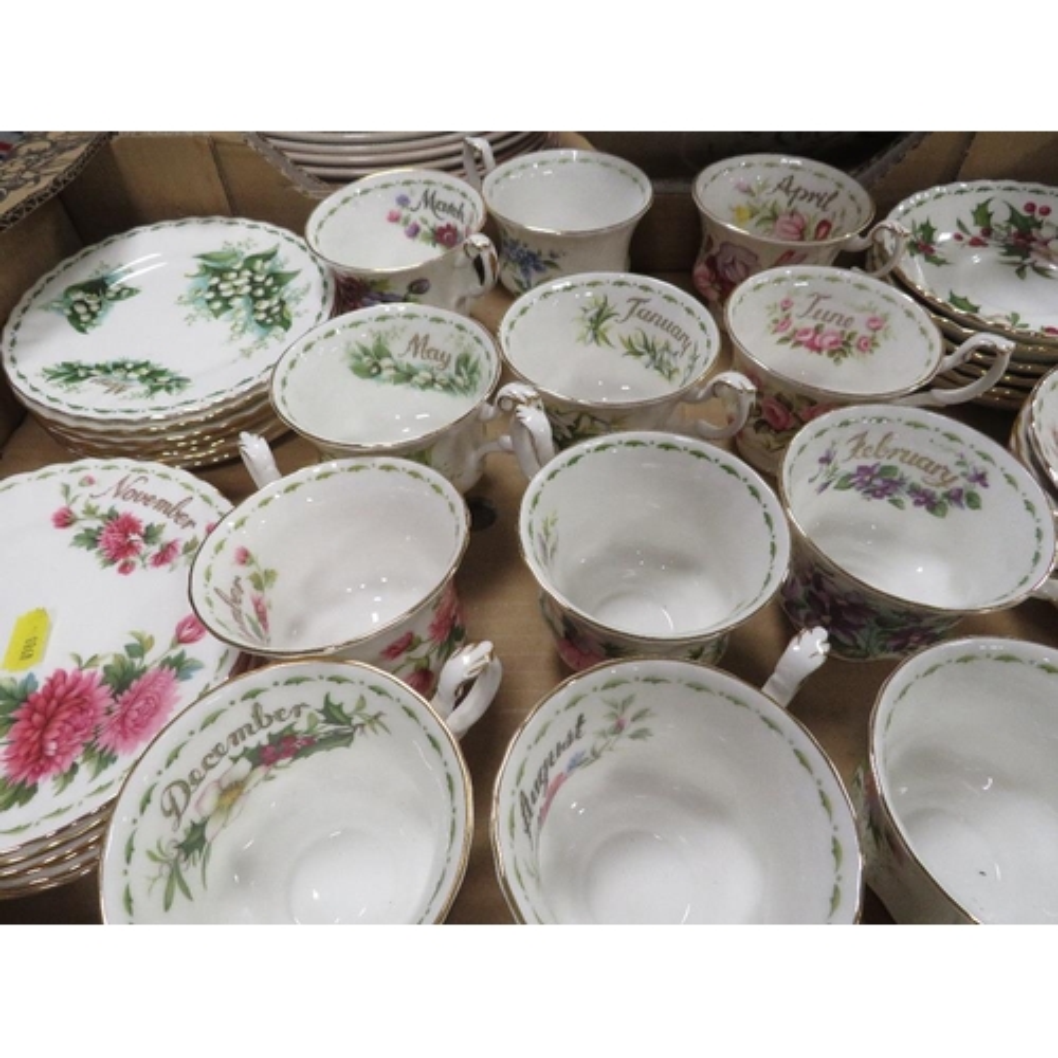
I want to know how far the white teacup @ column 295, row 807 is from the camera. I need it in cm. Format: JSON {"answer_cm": 31.8}
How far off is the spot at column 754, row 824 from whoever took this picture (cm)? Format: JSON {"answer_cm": 30.3}
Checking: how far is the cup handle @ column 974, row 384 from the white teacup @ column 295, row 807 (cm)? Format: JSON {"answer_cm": 26.2}
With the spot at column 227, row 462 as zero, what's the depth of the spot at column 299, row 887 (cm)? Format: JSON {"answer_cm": -9.2}
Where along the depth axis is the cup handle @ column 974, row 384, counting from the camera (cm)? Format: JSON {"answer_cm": 37.2}
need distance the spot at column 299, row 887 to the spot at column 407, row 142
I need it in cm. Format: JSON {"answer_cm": 30.1}
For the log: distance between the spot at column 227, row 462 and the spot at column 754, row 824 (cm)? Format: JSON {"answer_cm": 22.7}
